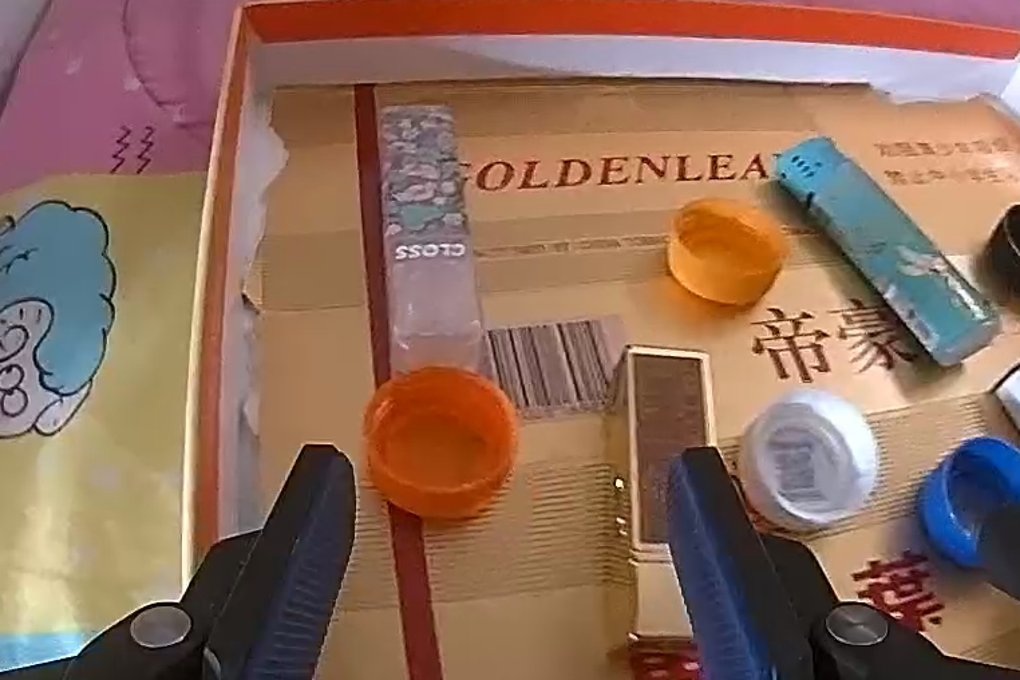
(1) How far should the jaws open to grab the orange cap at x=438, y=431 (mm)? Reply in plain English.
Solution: The real-world width of the orange cap at x=438, y=431 is close to 30mm.
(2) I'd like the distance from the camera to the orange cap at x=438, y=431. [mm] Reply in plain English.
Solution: In camera coordinates, the orange cap at x=438, y=431 has a depth of 162mm.
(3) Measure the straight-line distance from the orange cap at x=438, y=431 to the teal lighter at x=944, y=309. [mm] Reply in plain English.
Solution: The teal lighter at x=944, y=309 lies at a distance from the orange cap at x=438, y=431 of about 132mm.
